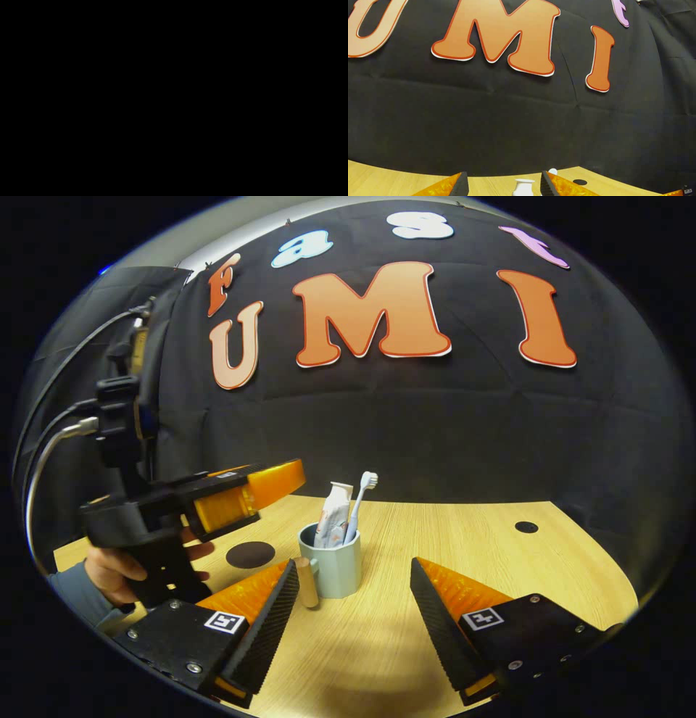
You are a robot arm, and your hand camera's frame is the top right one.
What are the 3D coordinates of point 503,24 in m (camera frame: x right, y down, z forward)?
(-0.055, -0.273, 0.470)

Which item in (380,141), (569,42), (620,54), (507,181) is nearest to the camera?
(380,141)

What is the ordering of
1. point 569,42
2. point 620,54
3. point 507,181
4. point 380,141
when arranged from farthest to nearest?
1. point 620,54
2. point 569,42
3. point 507,181
4. point 380,141

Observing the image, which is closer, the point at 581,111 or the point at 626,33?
the point at 581,111

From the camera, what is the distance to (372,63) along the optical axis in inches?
12.37

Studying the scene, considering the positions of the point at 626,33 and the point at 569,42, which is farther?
the point at 626,33

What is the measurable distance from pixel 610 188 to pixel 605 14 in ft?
3.148

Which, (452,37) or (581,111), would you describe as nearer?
(452,37)

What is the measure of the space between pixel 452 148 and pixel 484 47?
0.367m

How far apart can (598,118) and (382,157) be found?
91.2 centimetres

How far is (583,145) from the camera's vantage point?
0.687 meters

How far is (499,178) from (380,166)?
0.438 metres

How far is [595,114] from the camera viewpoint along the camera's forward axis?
694mm

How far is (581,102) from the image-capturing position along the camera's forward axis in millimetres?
643

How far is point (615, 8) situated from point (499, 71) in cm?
87.5

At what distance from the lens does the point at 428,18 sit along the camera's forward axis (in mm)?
377

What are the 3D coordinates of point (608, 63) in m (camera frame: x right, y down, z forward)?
(0.438, -0.199, 0.709)

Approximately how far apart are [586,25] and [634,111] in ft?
2.277

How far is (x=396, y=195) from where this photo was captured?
0.794ft

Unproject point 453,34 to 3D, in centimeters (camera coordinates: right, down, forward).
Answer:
(-19.8, -21.9, 41.3)

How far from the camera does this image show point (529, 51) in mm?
518

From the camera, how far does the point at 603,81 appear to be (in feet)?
2.290

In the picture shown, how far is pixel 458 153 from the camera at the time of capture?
1.475 feet
